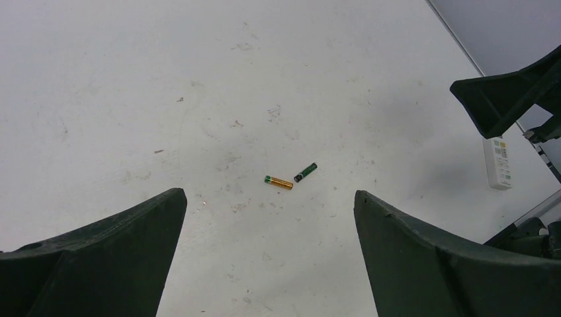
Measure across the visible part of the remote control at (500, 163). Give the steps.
Physical span ≈ 5.0 cm
Edge pixels: (485, 165), (509, 162)
Span in the image = √((509 - 485)² + (165 - 162)²) = 24 px
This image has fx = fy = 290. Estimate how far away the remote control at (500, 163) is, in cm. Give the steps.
Depth = focal length · physical span / span in the image = 290 · 5.0 / 24 = 60.4 cm
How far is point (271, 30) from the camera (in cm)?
54.7
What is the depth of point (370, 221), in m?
0.123
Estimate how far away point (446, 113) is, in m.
0.583
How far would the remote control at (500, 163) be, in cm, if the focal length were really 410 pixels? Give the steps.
Depth = focal length · physical span / span in the image = 410 · 5.0 / 24 = 85.4 cm
